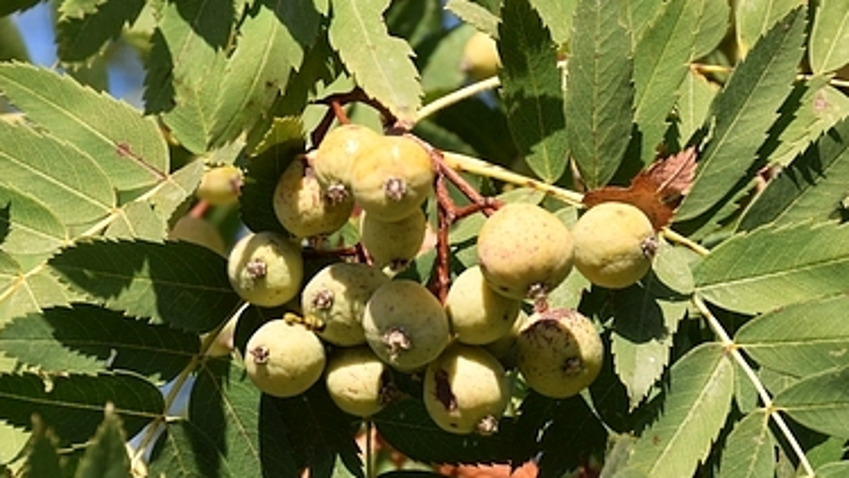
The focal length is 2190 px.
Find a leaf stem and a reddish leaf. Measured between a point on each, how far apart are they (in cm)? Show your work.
Leaf stem: at (761, 397), depth ≈ 51.2 cm
Reddish leaf: at (653, 189), depth ≈ 50.8 cm
Offset in the image plane ≈ 5.5 cm
Depth offset = 51.2 − 50.8 = 0.4 cm
Straight-line distance = √(offset in the image plane² + depth offset²) = √(5.5² + 0.4²) = 5.5 cm
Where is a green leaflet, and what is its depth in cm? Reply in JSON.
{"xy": [809, 261], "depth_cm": 50.8}
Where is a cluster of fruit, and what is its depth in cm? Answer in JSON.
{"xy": [404, 311], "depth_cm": 48.3}
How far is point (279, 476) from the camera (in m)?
0.51
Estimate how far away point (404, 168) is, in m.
0.47
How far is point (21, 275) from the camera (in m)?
0.54
